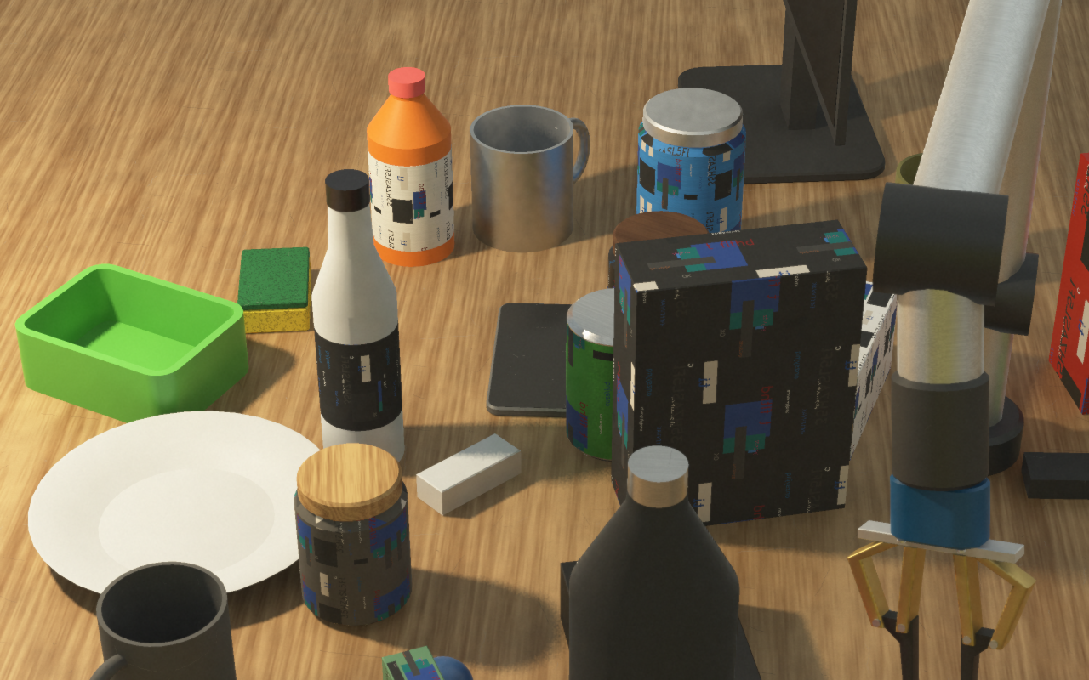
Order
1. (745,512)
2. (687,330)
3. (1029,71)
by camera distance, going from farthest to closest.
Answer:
(745,512), (687,330), (1029,71)

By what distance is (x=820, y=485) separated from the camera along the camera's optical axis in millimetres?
1512

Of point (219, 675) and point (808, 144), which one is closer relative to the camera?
point (219, 675)

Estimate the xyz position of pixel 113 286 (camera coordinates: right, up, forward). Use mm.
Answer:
(-345, 43, 1711)

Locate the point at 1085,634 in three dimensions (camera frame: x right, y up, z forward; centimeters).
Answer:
(35.8, -19.5, 141.6)

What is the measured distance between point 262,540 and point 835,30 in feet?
1.98

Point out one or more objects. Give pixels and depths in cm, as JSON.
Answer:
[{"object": "plate", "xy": [173, 499], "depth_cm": 153.4}, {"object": "monitor", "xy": [794, 105], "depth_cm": 197.0}]

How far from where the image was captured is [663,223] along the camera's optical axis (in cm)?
166.0

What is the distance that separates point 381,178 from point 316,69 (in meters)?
0.38

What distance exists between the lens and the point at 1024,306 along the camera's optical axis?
1.48 metres

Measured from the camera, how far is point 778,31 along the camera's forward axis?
218.3 centimetres

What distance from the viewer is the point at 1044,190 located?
190.8cm

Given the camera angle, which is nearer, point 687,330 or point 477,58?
point 687,330

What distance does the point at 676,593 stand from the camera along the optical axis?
1.06 m

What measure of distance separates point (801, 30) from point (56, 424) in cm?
71.2

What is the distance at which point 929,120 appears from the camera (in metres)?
2.02

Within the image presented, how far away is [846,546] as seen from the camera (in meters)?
1.49

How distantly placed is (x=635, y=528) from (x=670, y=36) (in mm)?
1184
